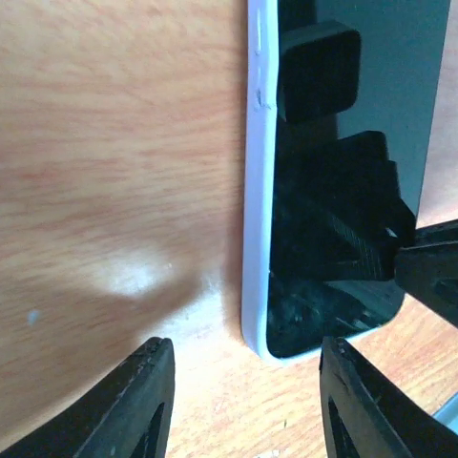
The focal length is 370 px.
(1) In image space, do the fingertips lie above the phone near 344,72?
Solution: No.
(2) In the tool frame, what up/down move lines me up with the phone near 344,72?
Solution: Go 65 mm up.
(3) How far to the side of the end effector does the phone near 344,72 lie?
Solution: Close to 29 mm to the right.
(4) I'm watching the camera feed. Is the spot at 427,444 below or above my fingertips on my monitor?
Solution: In the picture, the spot at 427,444 is below the fingertips.
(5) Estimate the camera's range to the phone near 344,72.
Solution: I'd estimate 113 mm.
